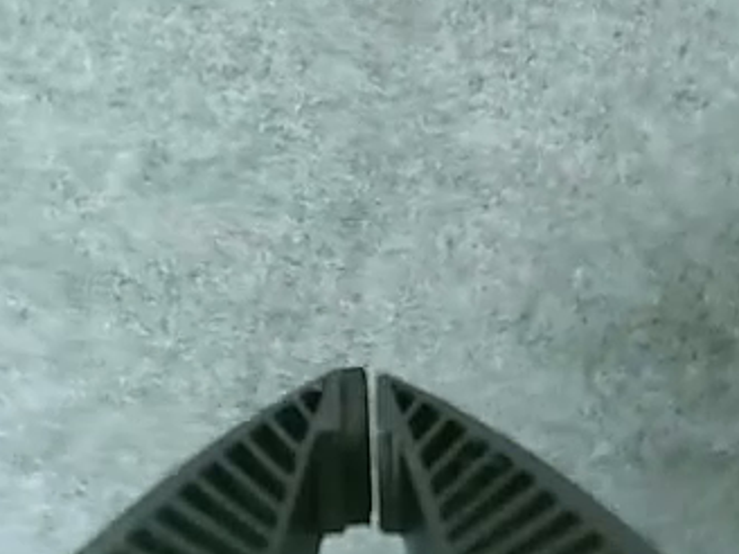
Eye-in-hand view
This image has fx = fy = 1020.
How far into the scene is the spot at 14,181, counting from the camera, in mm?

299 millimetres

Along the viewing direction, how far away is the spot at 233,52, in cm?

30.6 centimetres

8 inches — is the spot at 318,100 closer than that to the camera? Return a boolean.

False

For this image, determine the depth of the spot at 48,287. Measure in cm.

29.8 centimetres

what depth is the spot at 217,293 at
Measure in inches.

11.9 inches

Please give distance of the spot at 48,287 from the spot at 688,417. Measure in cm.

19.2 centimetres

